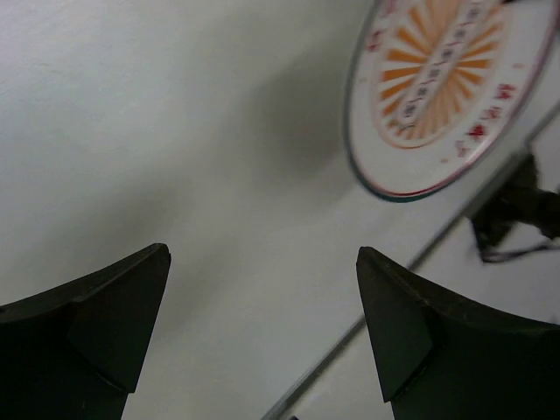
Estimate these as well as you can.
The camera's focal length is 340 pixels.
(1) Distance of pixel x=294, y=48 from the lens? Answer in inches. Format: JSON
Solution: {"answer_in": 13.5}
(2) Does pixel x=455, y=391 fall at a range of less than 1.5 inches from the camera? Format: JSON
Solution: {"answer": false}
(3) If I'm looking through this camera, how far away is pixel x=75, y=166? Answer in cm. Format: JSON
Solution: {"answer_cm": 27.8}
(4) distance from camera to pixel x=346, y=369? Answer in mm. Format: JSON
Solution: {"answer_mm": 482}
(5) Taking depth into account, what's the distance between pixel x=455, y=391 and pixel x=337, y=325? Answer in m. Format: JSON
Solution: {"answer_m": 0.414}
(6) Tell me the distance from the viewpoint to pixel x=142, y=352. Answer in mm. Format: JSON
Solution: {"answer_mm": 124}
